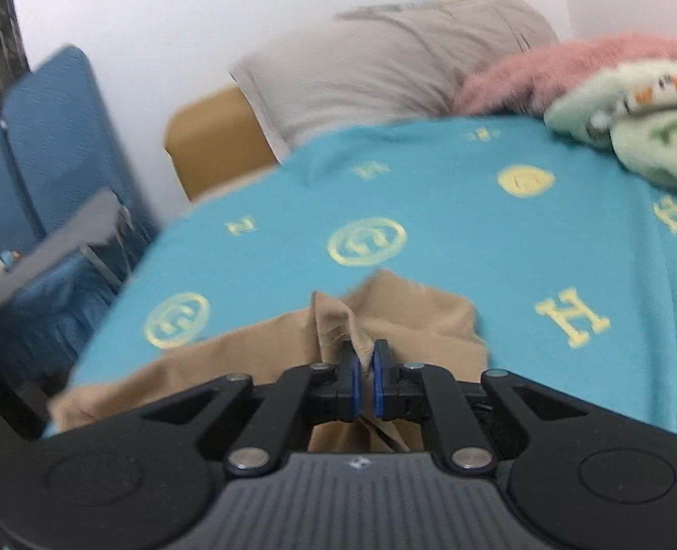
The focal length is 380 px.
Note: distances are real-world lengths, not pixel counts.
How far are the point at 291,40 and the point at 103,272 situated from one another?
61.0cm

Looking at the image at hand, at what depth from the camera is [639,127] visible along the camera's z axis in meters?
0.289

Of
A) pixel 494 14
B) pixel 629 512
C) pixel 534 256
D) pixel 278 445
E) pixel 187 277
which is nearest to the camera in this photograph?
pixel 629 512

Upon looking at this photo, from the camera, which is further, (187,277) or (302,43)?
(302,43)

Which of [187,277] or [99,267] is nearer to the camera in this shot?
[187,277]

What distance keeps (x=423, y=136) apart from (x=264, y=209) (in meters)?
0.272

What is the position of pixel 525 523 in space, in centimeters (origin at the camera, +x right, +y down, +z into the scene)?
(2.7, 3.7, 4.2)

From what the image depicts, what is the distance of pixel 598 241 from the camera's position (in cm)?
26.2

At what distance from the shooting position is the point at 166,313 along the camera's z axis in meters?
0.373

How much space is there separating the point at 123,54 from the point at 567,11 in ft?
3.954

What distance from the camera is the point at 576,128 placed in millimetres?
380

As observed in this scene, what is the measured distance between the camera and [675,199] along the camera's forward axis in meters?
0.260

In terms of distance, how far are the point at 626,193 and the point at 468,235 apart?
18.0 centimetres

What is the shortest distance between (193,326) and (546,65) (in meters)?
0.582

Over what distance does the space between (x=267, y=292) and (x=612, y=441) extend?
1.026 ft

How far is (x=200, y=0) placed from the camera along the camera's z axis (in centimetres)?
70.7

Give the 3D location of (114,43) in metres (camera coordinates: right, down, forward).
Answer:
(-0.607, -0.599, 0.743)

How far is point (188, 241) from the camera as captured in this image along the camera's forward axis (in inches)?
20.63

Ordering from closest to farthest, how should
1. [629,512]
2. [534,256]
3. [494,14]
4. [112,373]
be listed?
[629,512], [534,256], [112,373], [494,14]

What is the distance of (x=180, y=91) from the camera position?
829 mm

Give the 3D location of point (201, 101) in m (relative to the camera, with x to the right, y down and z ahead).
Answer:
(-0.331, -0.406, 0.794)

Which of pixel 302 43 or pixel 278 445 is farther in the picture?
pixel 302 43

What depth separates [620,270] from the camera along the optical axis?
0.748ft
